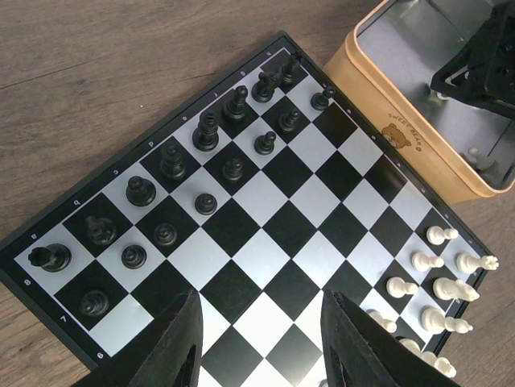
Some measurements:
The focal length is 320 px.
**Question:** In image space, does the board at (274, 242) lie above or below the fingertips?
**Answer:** Above.

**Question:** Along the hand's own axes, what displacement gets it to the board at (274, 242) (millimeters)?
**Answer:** right 10, down 59 and forward 128

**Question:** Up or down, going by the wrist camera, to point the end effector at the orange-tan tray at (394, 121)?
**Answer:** up

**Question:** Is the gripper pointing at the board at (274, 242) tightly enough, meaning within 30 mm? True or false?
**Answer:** False.

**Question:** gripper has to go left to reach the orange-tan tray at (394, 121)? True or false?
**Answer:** False.

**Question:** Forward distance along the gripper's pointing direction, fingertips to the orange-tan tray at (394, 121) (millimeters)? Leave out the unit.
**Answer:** 196

